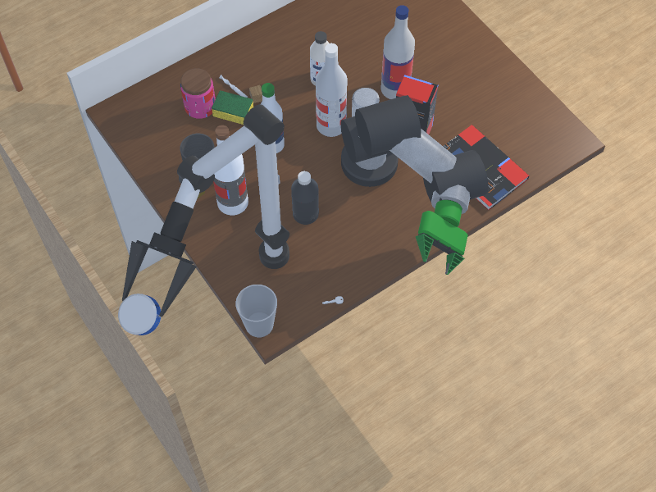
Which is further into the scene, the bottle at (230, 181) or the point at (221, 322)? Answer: The point at (221, 322)
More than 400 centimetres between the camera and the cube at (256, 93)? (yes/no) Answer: No
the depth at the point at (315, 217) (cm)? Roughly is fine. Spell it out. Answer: Two hundred fifty-eight centimetres
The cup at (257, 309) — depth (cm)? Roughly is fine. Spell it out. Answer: Two hundred forty-six centimetres
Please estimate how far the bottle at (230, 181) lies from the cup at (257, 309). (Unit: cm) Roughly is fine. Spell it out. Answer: Thirty centimetres
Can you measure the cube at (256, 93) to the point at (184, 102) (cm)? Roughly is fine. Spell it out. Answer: Nineteen centimetres
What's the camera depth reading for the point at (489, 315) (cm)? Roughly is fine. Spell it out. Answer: Three hundred forty-six centimetres
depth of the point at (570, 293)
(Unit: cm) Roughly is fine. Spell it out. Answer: Three hundred fifty centimetres
